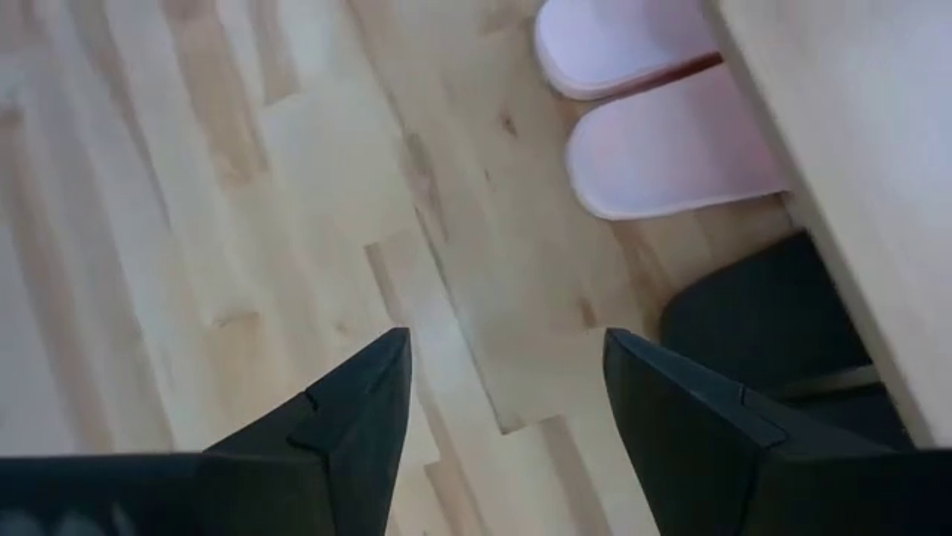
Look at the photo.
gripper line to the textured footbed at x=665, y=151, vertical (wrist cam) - up 1.6 centimetres
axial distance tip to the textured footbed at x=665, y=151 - 22.3 centimetres
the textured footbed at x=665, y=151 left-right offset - right 11.3 centimetres
